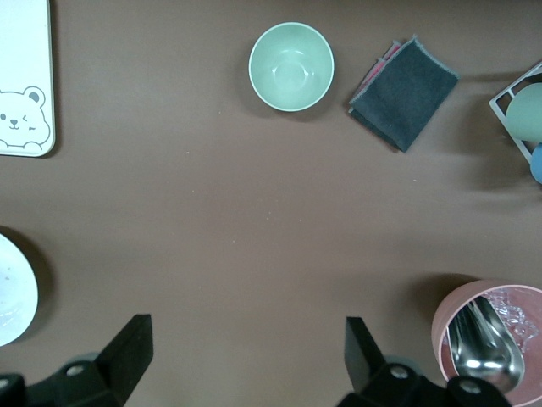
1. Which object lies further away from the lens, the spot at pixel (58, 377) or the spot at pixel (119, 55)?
spot at pixel (119, 55)
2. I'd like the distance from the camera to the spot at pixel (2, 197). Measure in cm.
55.4
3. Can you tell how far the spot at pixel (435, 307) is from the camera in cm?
55.8
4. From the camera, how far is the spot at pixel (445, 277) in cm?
55.0
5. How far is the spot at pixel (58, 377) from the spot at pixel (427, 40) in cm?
58.1
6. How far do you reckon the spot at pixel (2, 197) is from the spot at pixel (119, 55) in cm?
31.6
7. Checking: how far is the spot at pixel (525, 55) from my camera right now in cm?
49.4
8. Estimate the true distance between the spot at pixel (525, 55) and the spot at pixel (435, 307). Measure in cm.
42.1
